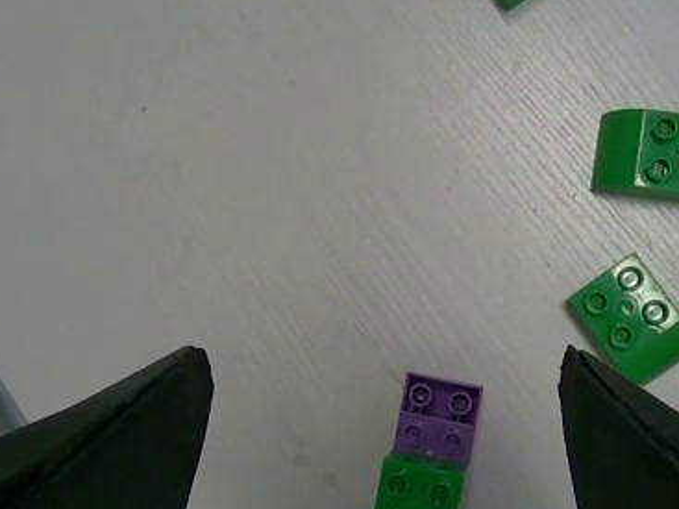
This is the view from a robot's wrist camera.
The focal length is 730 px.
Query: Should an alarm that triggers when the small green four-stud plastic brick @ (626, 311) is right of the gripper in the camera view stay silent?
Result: no
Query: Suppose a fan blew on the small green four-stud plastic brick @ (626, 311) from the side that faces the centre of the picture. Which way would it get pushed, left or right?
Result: right
